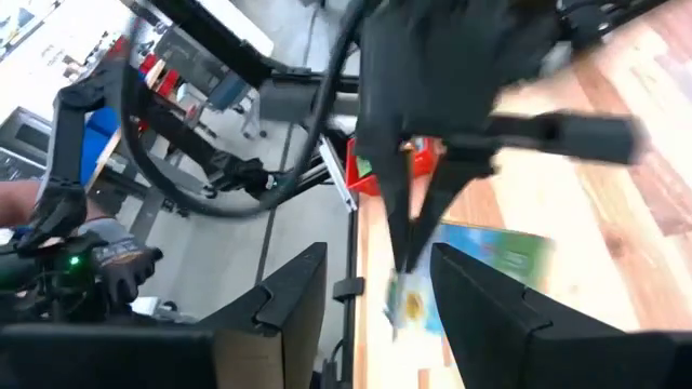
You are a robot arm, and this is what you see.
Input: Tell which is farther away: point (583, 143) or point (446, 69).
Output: Point (583, 143).
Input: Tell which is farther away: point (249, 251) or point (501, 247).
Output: Point (249, 251).
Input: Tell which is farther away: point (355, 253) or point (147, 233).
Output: Point (147, 233).
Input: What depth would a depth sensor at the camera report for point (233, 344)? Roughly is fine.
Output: Around 4 centimeters.
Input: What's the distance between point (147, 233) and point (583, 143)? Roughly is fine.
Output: Around 410 centimeters.
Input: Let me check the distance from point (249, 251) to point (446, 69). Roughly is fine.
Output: Around 258 centimeters.
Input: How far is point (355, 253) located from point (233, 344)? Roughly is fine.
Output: Around 53 centimeters.
